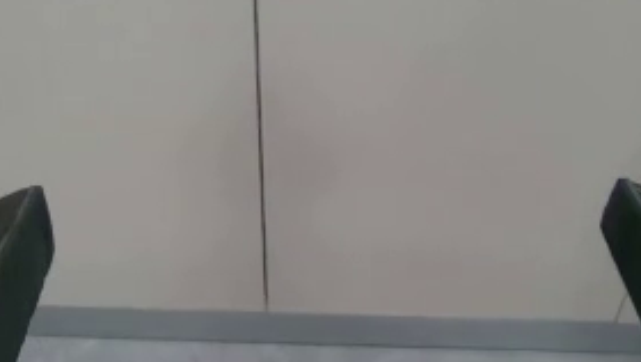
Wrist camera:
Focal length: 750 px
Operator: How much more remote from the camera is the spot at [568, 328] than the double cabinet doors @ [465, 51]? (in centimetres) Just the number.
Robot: 30.8
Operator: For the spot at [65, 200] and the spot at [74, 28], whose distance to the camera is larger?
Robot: spot at [65, 200]
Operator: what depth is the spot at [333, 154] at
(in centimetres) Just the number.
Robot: 78.8
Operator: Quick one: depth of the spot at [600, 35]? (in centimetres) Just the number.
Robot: 70.6
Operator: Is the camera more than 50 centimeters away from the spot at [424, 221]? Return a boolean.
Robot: true
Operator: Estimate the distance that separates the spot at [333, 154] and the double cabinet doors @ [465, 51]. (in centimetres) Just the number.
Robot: 17.0
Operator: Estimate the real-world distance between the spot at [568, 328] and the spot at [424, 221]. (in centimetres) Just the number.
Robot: 32.5
